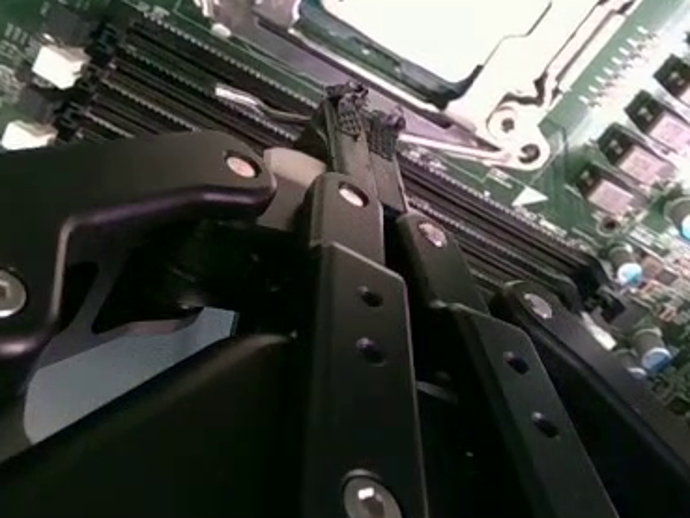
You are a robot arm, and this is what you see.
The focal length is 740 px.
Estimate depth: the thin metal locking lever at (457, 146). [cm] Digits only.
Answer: 18.0
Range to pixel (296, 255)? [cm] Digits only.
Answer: 10.9
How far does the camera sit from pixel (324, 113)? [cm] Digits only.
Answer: 15.1
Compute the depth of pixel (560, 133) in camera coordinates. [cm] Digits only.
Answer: 18.1
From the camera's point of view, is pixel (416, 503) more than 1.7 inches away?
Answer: Yes
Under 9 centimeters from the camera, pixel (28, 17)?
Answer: No
